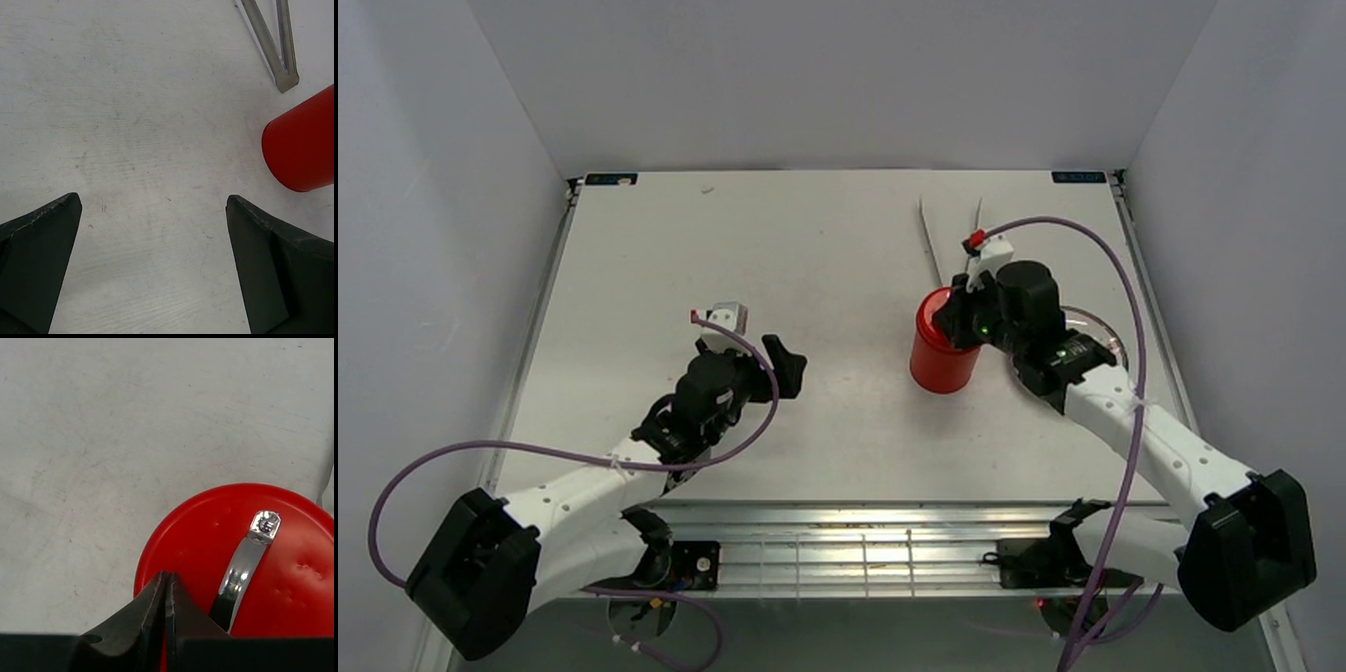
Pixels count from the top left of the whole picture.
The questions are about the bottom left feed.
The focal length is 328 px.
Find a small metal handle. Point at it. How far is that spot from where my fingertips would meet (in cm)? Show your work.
Where the fingertips would meet: at (166, 579), depth ≈ 14.9 cm
Small metal handle: at (243, 568), depth ≈ 12.8 cm
Ahead = object depth - fingertip depth = 12.8 - 14.9 = -2.1 cm
Right of the fingertips ≈ 3.1 cm
Down from the fingertips ≈ -0.7 cm
Total distance = √(ahead² + right² + down²) = √((-2.1)² + 3.1² + (-0.7)²) = 3.8 cm
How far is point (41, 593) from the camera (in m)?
0.352
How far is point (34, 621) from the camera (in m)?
0.348
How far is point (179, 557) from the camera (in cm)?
15.3
